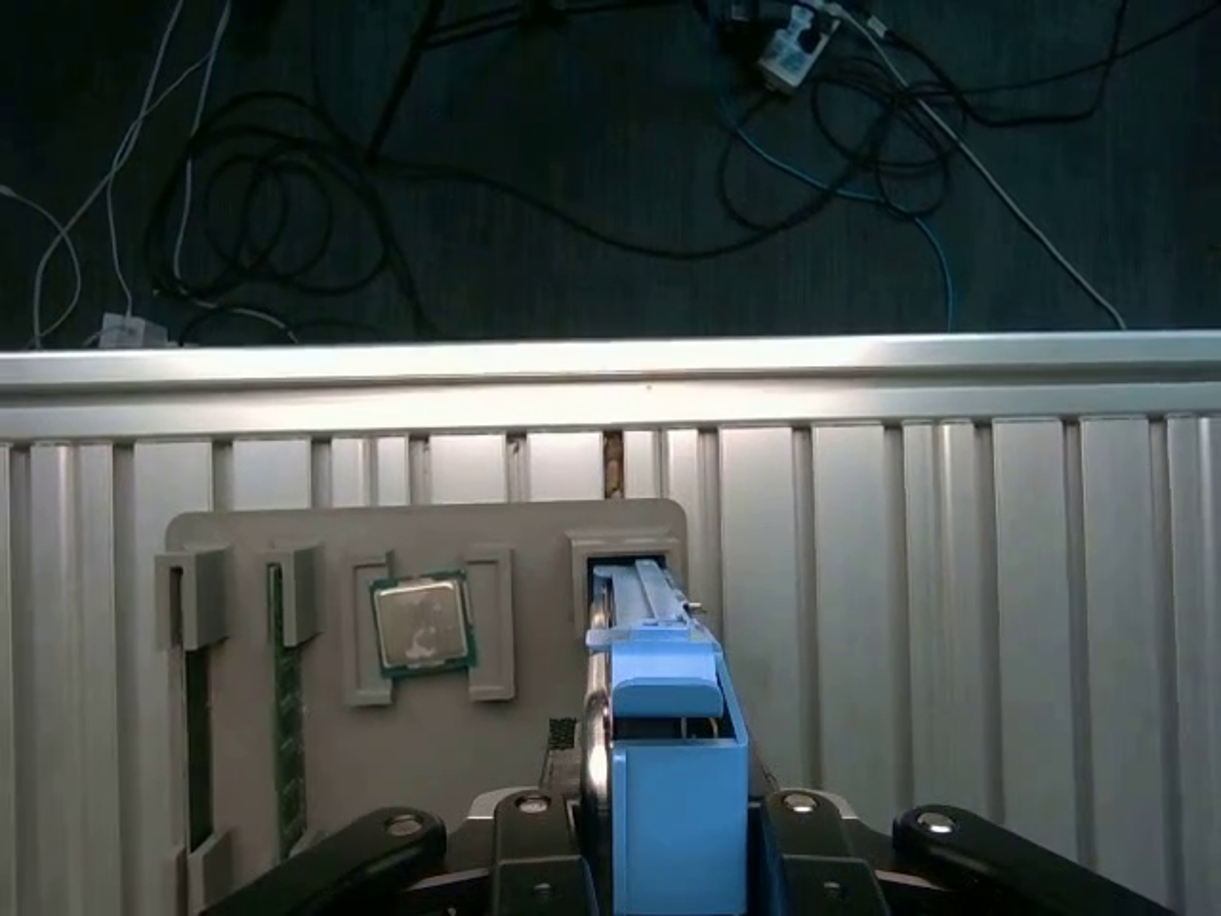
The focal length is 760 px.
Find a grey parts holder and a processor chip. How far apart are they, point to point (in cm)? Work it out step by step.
Grey parts holder: at (430, 743), depth: about 29.8 cm
Processor chip: at (422, 615), depth: about 28.9 cm
Offset in the image plane: about 5.3 cm
Depth offset = 29.8 - 28.9 = 0.9 cm
Total distance = sqrt(offset in the image plane^2 + depth offset^2) = sqrt(5.3^2 + 0.9^2) = 5.4 cm
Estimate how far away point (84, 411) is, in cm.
30.4
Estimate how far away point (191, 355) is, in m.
0.307
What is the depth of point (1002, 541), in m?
0.324
